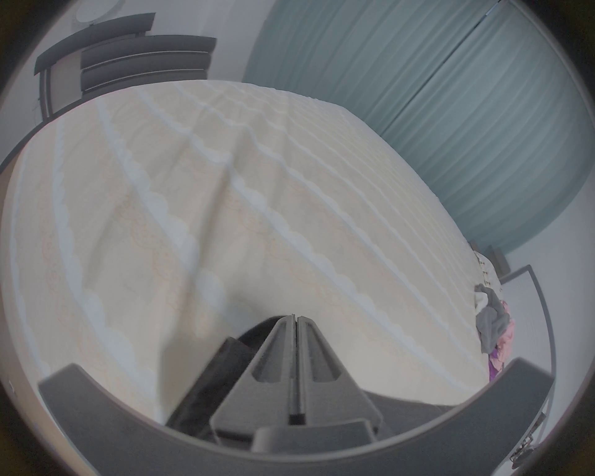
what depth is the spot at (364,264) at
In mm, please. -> Approximately 166 millimetres
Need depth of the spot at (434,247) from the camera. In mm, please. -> Approximately 317 millimetres
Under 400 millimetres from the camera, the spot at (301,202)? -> Yes
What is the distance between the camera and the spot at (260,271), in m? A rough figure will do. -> Approximately 0.11 metres
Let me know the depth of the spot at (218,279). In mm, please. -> Approximately 96 millimetres
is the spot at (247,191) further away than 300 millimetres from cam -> No
